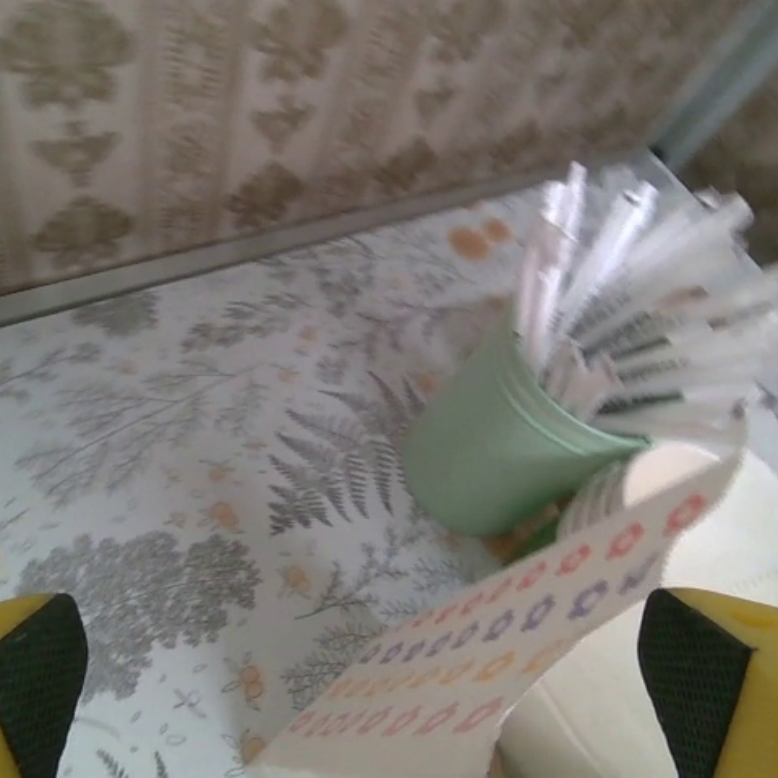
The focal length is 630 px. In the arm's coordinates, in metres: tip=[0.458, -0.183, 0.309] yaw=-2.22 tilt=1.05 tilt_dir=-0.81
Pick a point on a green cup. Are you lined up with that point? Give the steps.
Green cup: at (493, 449)
Spot straight below the gripper: (210, 748)
Offset right in the picture ≈ 0.131 m
Offset up in the picture ≈ 0.141 m
Picture right, in the arm's axes = (cos(yaw), sin(yaw)) = (cos(-2.22), sin(-2.22)) = (-0.605, -0.797)
Picture up, in the arm's axes = (-sin(yaw), cos(yaw)) = (0.797, -0.605)
Move = offset right * picture right + offset up * picture up = 0.131 * (-0.605, -0.797) + 0.141 * (0.797, -0.605) = (0.033, -0.190) m
New position = tip + move = (0.458, -0.183) + (0.033, -0.190) = (0.491, -0.373) m
Length of the move = sqrt(0.033^2 + (-0.190)^2) = 0.193 m
Lined up (within 0.02 m)? 0.193 >= 0.02, so no
